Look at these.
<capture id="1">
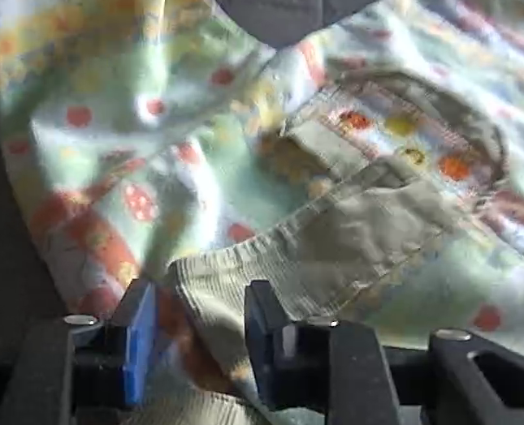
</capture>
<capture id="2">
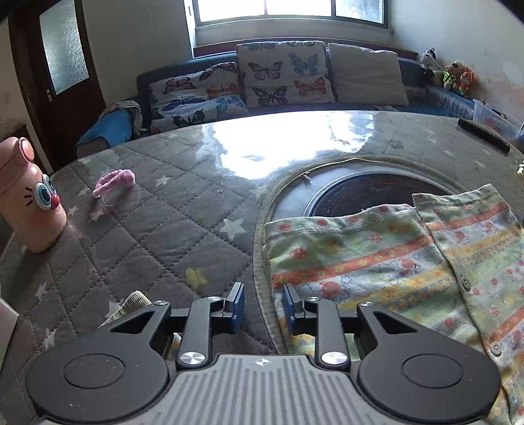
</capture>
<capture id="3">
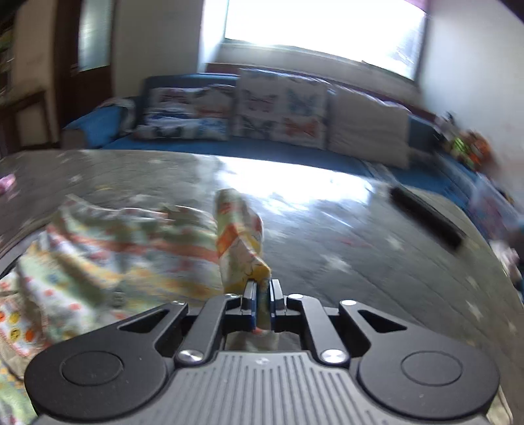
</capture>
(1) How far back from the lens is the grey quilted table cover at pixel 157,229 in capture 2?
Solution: approximately 0.232m
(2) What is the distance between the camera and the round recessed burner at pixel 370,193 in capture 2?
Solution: approximately 0.252m
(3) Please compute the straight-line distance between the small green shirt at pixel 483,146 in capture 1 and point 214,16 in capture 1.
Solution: approximately 0.137m
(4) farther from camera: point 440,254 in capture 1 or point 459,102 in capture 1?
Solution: point 459,102 in capture 1
